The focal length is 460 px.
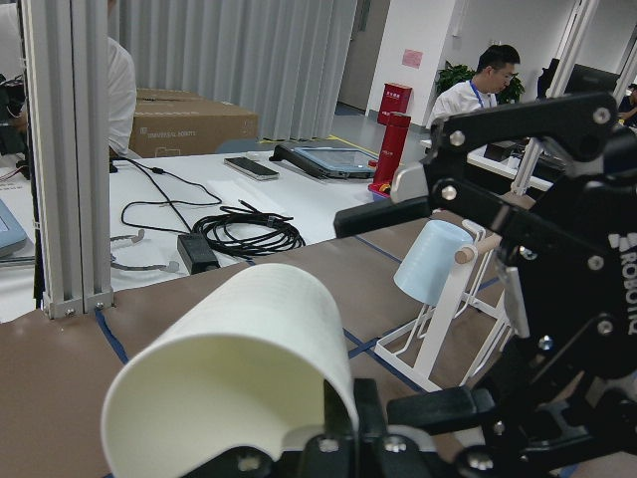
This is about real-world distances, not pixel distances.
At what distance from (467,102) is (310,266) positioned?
2212mm

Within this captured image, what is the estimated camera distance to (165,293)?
590mm

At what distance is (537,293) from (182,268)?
69.7cm

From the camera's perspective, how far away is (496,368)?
20.1 centimetres

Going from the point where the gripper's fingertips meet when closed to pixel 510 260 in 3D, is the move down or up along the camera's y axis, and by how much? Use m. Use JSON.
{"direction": "up", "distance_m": 0.050}

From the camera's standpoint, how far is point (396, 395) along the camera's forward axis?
19.83 inches

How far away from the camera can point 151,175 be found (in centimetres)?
114.9

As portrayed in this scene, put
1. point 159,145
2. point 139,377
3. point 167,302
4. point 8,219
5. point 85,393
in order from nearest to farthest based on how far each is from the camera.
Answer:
1. point 139,377
2. point 85,393
3. point 167,302
4. point 8,219
5. point 159,145

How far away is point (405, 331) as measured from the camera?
607 millimetres

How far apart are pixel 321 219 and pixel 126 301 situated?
1.979 feet

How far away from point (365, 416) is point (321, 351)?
0.022 m

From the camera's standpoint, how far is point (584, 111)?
0.160m

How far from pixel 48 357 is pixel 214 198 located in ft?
2.201

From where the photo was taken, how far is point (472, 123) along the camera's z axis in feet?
0.531

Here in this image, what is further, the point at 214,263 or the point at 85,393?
the point at 214,263

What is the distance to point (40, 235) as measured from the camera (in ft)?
1.555

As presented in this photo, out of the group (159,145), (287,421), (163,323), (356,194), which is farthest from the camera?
(159,145)

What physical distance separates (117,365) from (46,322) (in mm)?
101

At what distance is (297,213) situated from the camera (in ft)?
3.619

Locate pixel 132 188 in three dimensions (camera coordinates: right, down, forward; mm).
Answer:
(-432, -120, 1061)

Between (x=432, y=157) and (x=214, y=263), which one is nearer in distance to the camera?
(x=432, y=157)

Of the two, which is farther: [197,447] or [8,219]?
[8,219]

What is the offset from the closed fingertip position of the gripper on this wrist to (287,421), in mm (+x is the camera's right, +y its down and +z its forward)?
(-25, 12, 17)

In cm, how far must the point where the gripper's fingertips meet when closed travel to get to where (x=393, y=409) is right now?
5.6

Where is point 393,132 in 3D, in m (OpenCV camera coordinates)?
(0.209, -0.311, 1.330)

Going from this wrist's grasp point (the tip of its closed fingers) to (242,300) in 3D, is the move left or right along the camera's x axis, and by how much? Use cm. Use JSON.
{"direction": "left", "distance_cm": 3.8}

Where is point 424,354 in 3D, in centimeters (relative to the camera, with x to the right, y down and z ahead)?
(11.4, 12.4, 50.8)
